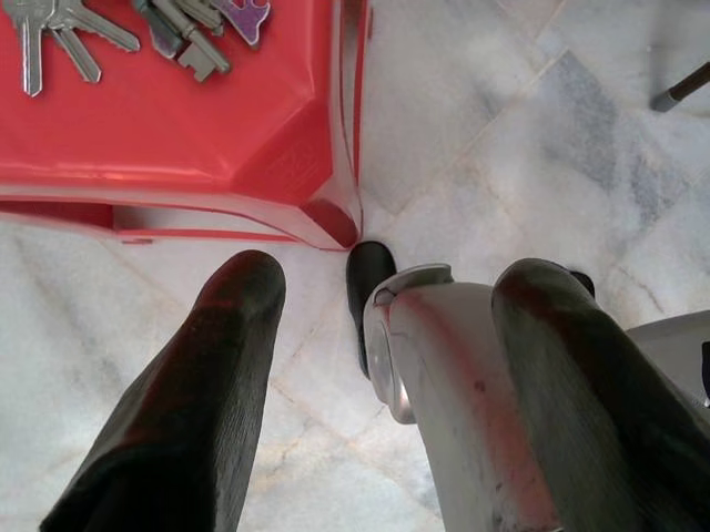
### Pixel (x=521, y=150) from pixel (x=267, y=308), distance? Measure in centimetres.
Straight line: 61.2 cm.

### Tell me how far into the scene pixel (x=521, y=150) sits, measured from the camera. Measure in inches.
Estimated at 24.6 in.

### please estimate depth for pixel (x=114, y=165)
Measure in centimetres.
It's 17.7 cm away.

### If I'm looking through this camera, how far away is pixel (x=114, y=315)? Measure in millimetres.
Estimated at 616 mm.

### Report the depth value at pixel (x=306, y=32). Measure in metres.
Close to 0.178 m.

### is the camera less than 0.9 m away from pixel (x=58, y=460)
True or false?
true

